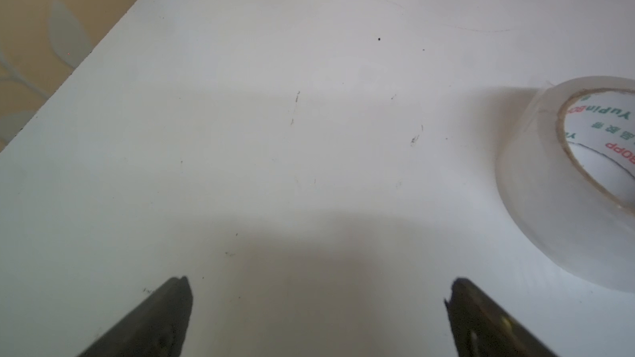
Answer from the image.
| required lateral move for the tape roll | Right. |
